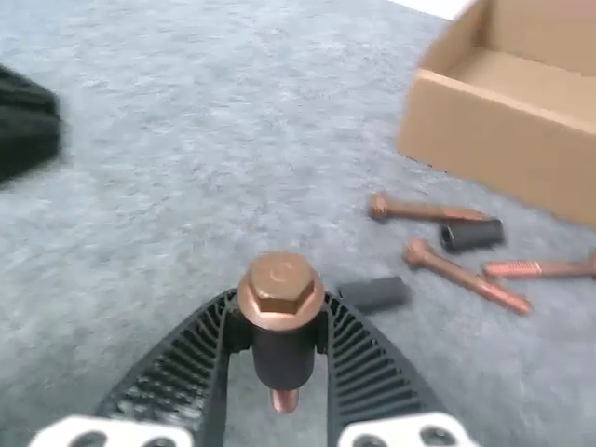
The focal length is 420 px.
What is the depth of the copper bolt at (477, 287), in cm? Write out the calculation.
True size ≈ 7.2 cm
Edge pixels: (407, 248), (524, 314)
Size in the image = √((524 − 407)² + (314 − 248)²) = 134 px
Distance from the camera = focal length × true size / size in the image = 420 × 7.2 / 134 = 22.6 cm
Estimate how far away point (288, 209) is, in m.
0.277
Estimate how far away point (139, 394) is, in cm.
8.3
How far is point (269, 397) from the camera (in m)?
0.206
